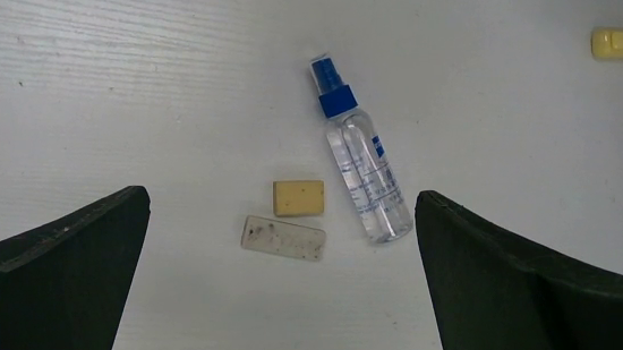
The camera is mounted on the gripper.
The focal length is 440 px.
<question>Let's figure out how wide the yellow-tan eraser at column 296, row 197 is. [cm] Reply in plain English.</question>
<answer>To grasp the yellow-tan eraser at column 296, row 197, the gripper must open about 2.2 centimetres.</answer>
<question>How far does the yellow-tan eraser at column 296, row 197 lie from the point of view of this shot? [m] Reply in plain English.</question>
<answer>The z-distance from the camera to the yellow-tan eraser at column 296, row 197 is 0.291 metres.</answer>
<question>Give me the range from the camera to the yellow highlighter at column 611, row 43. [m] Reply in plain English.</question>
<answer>The depth of the yellow highlighter at column 611, row 43 is 0.355 metres.</answer>
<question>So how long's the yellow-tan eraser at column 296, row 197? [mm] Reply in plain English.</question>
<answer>In the real world, the longest dimension of the yellow-tan eraser at column 296, row 197 is about 32 millimetres.</answer>
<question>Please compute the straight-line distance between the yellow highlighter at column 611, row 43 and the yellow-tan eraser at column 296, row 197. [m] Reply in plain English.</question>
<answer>The yellow highlighter at column 611, row 43 and the yellow-tan eraser at column 296, row 197 are 0.289 metres apart.</answer>
